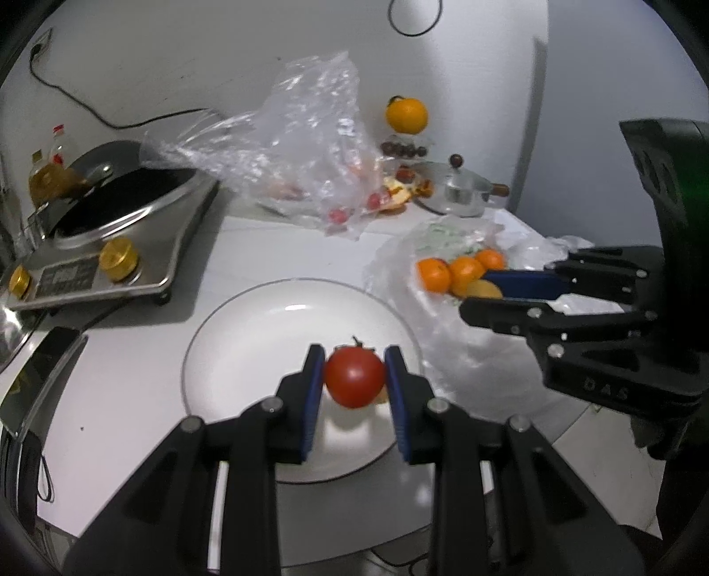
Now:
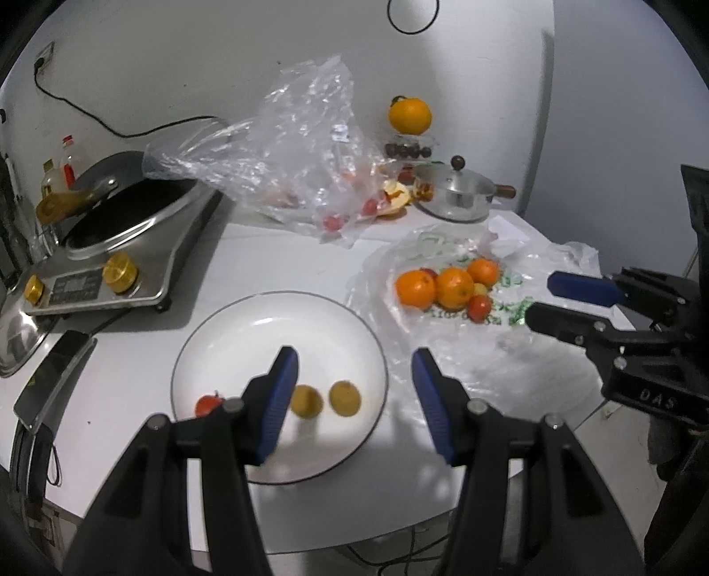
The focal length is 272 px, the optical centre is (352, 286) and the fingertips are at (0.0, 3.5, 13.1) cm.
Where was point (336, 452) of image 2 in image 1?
[370, 446]
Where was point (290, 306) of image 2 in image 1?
[309, 294]
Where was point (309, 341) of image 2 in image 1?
[330, 330]
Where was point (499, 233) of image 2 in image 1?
[505, 224]
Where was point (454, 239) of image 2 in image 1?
[461, 231]
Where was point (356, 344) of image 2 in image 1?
[381, 330]
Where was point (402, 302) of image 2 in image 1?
[425, 286]
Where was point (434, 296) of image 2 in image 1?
[449, 283]
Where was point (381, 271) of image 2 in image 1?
[398, 258]
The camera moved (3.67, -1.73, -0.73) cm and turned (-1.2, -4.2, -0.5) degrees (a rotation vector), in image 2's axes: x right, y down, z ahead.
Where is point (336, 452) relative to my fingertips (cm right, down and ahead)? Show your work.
Match in image 1: (370, 446)
Lens distortion: too large to triangulate
Depth by eye ≈ 15.9 cm
Right of the camera ≈ -1.1 cm
Down from the camera ≈ 11.2 cm
From the fingertips = (right, down, depth) − fingertips = (-1.1, 11.2, 15.9) − (0.0, 3.5, 13.1) = (-1.1, 7.7, 2.8) cm
Would the fingertips close on that exact spot? no
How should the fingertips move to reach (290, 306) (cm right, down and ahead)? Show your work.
Match in image 1: (309, 294)
Lens distortion: small
Corrected for the turn = (309, 294) rotated by (1.2, 4.2, 0.5) degrees = (329, 288)
Shift in x = 329 − 290 = 39 px
Pixels from centre = 329 − 352 = -23 px
Depth = (focal length × move right − pixels from centre × move ahead) / shift = (272 × 3.67 − (-23) × (-0.73)) / 39 = (998.24 − 16.79) / 39 = 981.45 / 39 = 25.2 cm
Right of the camera ≈ -5.9 cm
Down from the camera ≈ 2.0 cm
From the fingertips = (right, down, depth) − fingertips = (-5.9, 2.0, 25.2) − (0.0, 3.5, 13.1) = (-5.9, -1.5, 12.1) cm
Would the fingertips close on that exact spot? no
